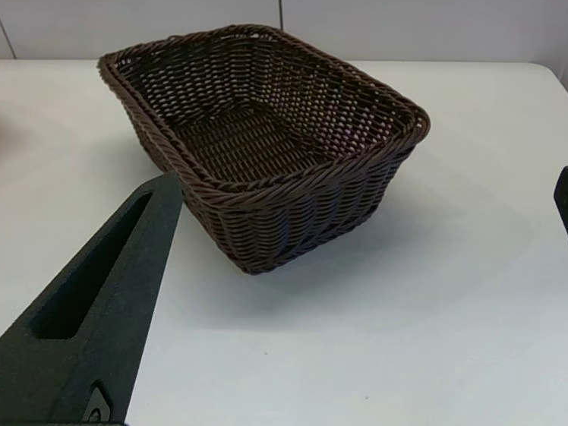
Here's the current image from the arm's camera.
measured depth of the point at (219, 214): 30.9 cm
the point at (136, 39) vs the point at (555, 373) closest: the point at (555, 373)
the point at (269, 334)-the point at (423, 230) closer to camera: the point at (269, 334)
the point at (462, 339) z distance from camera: 30.8 cm
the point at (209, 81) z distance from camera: 52.9 cm
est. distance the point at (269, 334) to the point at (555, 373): 17.9 cm
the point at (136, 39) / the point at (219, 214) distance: 46.7 cm
